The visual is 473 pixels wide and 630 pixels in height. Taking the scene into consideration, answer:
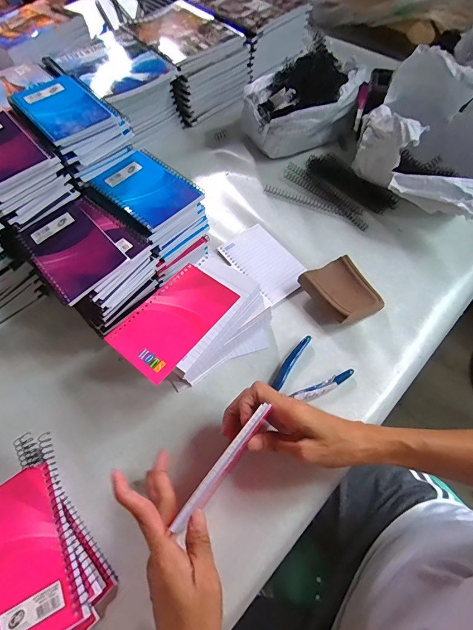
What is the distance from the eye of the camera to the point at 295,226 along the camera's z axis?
547mm

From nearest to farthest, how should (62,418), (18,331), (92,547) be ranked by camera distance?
(92,547) < (62,418) < (18,331)

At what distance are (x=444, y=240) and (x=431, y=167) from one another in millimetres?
157

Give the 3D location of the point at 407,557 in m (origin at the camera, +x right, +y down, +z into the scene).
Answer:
(0.184, 0.261, 0.374)

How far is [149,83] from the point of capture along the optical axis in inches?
23.09

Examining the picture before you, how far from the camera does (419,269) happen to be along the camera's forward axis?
499mm

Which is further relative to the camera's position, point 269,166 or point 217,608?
point 269,166

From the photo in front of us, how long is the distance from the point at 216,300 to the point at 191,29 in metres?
0.589

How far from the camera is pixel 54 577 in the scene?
0.286m

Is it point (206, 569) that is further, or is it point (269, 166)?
point (269, 166)

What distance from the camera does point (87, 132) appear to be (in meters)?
0.422

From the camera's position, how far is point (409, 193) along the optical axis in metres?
0.491

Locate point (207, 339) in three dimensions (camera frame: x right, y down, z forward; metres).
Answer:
(-0.031, 0.026, 0.363)

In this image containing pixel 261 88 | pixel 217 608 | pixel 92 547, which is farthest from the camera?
pixel 261 88

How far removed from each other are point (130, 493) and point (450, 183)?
0.542 m

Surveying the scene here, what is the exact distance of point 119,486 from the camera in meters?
0.291

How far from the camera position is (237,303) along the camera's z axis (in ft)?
1.252

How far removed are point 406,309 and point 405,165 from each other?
0.966 ft

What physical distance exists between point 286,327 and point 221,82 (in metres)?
0.512

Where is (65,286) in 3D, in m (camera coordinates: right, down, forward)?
(-0.181, -0.030, 0.369)

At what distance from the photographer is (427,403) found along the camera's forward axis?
3.991ft

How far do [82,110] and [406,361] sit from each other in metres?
0.509

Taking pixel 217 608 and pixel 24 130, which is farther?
pixel 24 130
